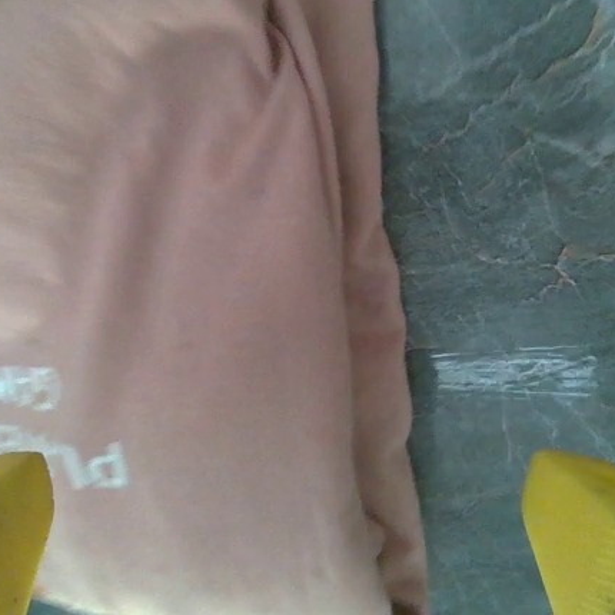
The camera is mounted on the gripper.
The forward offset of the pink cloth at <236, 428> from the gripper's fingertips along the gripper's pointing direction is 3.7 centimeters.
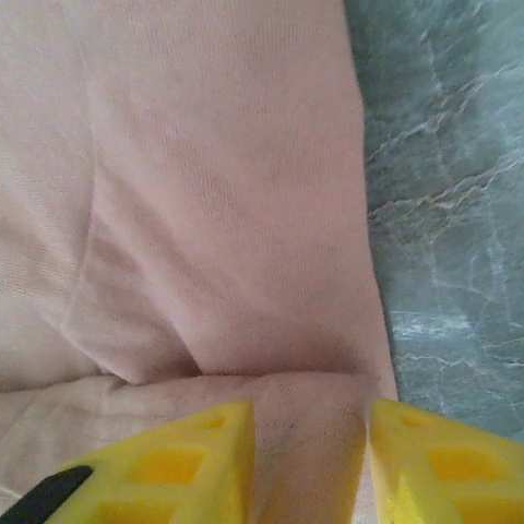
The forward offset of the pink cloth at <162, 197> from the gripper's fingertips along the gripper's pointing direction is 2.7 centimeters.
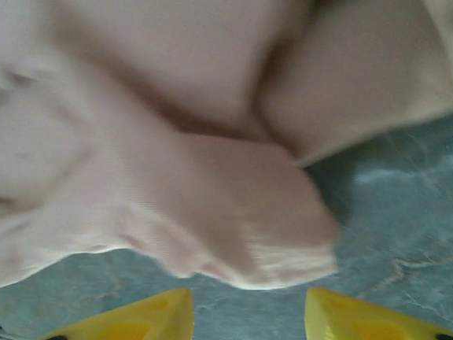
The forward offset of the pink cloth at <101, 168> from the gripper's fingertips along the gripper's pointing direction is 7.1 centimeters.
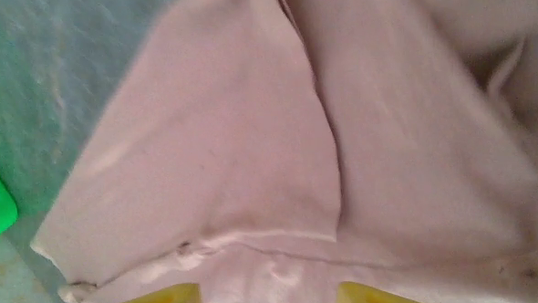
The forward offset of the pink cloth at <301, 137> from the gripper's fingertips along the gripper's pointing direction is 10.8 centimeters.
